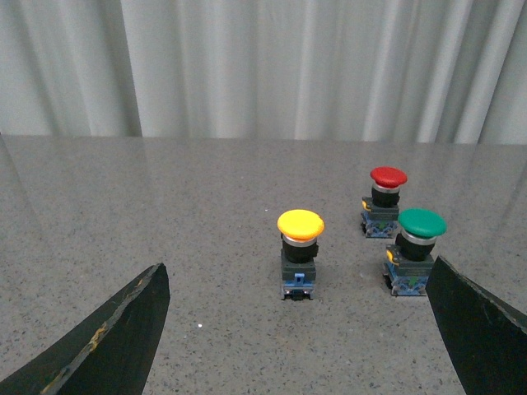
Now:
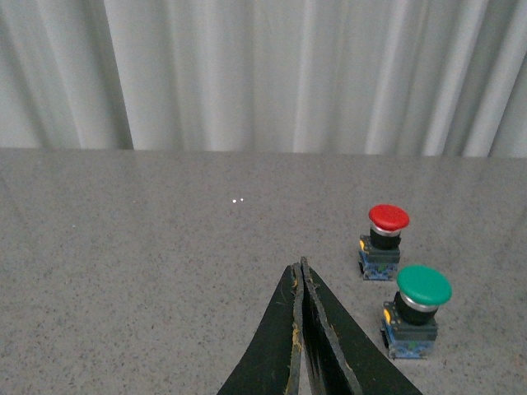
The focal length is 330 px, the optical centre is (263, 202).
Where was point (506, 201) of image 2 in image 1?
[494, 178]
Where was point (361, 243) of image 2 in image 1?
[364, 203]
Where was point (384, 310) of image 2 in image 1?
[387, 253]
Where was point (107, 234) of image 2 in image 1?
[124, 203]
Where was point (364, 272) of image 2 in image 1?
[366, 231]
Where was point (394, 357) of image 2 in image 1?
[396, 295]
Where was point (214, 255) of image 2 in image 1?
[226, 219]
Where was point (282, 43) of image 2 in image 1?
[284, 35]
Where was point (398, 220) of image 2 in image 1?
[397, 178]
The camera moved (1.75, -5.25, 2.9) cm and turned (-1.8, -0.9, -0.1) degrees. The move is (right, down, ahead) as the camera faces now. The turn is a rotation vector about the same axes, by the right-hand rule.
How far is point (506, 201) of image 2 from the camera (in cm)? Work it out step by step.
Same point in image 1: (494, 178)
Lens distortion: small
With the camera's turn undone = (494, 178) rotated by (1.8, 0.9, 0.1) degrees = (503, 168)
Shift in y = 168 - 201 = -33 px
Pixels from centre = 168 - 202 = -34 px
Depth = (focal length × move down - pixels from centre × move ahead) / shift = (330 × (-5.25) - (-34) × 2.9) / (-33) = (-1732.5 - (-98.6)) / (-33) = -1633.9 / (-33) = 49.5 cm
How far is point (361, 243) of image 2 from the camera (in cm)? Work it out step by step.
Same point in image 1: (364, 203)
Lens distortion: small
With the camera's turn undone = (364, 203) rotated by (1.8, 0.9, 0.1) degrees = (370, 193)
Shift in y = 193 - 243 = -50 px
Pixels from centre = 193 - 202 = -9 px
Depth = (focal length × move down - pixels from centre × move ahead) / shift = (330 × (-5.25) - (-9) × 2.9) / (-50) = (-1732.5 - (-26.1)) / (-50) = -1706.4 / (-50) = 34.1 cm
